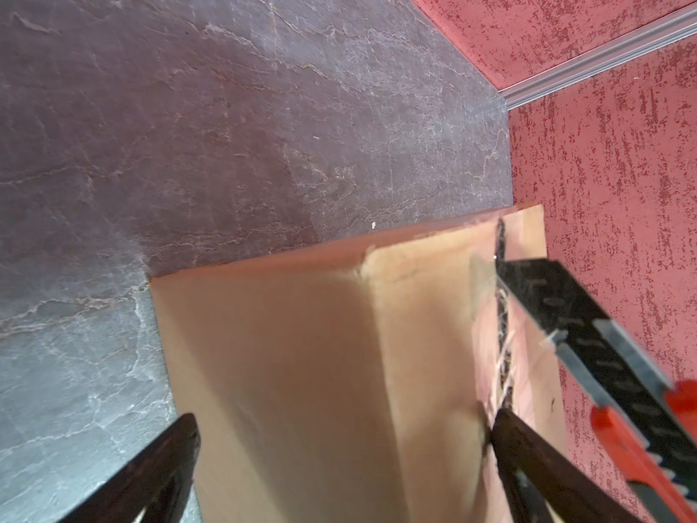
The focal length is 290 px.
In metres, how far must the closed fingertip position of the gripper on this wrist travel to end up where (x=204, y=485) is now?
0.12

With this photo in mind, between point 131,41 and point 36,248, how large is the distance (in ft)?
0.39

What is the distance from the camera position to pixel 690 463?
8.0cm

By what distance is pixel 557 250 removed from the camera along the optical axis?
61.8 centimetres

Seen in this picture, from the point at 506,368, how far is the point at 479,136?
0.51m

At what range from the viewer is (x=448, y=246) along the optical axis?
0.07 metres

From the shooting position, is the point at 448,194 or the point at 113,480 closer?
the point at 113,480

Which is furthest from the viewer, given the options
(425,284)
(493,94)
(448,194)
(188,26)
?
(493,94)

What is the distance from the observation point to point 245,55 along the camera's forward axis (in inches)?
8.48

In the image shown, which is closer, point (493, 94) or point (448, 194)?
point (448, 194)

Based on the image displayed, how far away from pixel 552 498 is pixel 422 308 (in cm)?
5.3

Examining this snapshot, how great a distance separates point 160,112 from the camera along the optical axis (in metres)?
0.17

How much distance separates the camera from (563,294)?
0.302ft

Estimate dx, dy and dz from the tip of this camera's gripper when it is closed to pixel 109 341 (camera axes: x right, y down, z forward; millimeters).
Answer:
(-123, -11, 58)

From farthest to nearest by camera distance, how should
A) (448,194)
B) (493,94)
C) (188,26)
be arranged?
1. (493,94)
2. (448,194)
3. (188,26)

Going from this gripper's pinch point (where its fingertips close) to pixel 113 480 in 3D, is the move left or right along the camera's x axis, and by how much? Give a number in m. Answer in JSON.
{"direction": "left", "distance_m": 0.052}

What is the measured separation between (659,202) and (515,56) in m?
0.35

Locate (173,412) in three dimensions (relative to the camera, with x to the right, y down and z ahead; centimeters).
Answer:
(-10.3, 8.3, 17.1)

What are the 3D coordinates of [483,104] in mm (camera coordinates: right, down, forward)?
(243, -265, 533)

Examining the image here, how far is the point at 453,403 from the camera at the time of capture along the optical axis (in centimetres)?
7.2

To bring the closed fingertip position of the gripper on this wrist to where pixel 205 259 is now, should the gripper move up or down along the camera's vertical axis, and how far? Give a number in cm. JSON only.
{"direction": "up", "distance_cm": 5.1}

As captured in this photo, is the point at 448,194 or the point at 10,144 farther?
the point at 448,194

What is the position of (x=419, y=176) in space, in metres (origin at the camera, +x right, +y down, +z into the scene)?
(0.089, -0.100, 0.372)

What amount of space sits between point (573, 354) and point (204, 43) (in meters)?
0.26

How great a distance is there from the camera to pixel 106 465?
0.15 metres

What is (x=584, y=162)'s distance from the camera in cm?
58.5

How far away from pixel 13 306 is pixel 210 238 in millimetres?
92
